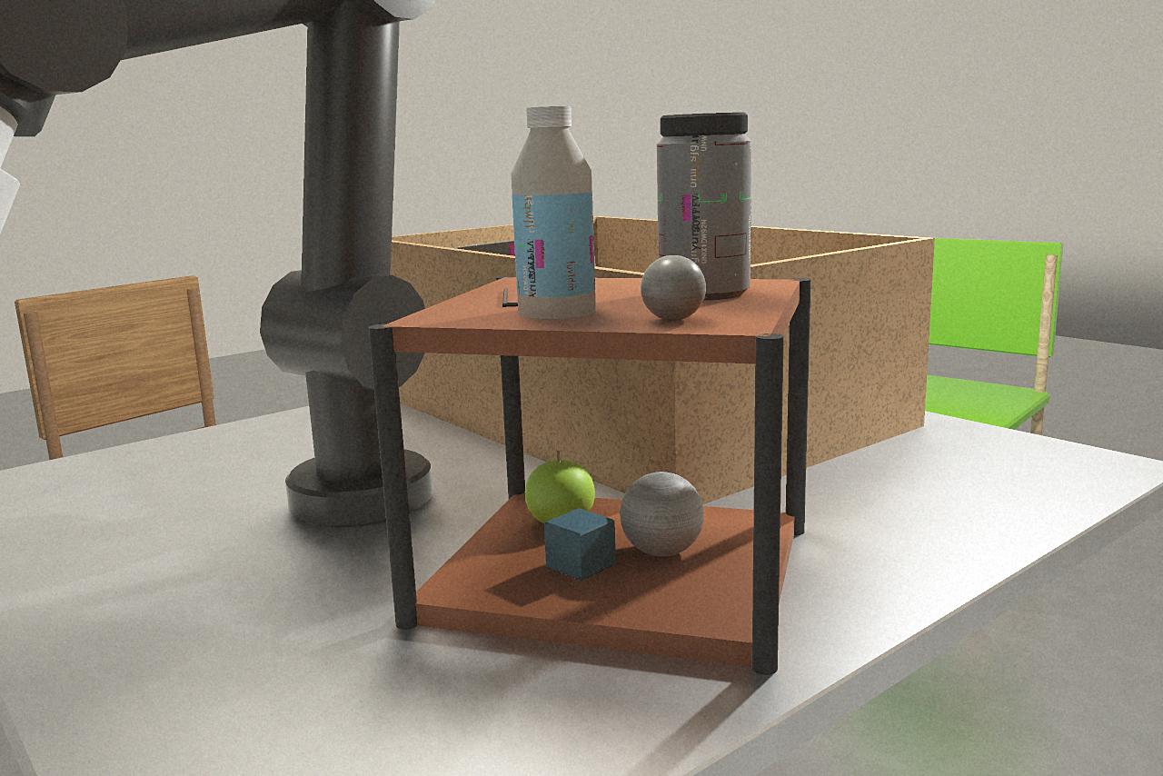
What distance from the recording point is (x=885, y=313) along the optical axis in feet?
3.436

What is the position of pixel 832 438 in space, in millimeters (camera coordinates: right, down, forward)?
(268, 54, 1029)

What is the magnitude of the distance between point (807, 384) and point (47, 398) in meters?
1.947

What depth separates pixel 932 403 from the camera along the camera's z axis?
2475 millimetres

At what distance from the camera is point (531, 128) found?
65.0cm

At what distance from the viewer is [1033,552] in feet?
2.604

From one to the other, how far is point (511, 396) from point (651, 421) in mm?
133

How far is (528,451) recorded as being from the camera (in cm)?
108.2

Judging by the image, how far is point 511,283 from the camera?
82.7cm

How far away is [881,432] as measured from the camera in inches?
42.67

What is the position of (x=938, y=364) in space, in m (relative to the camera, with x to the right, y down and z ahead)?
(1.768, -0.115, 4.786)

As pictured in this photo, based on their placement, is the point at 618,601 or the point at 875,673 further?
the point at 618,601

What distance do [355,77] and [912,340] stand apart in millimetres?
658

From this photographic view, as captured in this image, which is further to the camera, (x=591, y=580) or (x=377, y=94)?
(x=377, y=94)

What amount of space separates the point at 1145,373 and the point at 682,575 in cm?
452.9

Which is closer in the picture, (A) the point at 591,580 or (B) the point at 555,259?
(B) the point at 555,259

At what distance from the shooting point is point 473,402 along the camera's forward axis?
1159mm
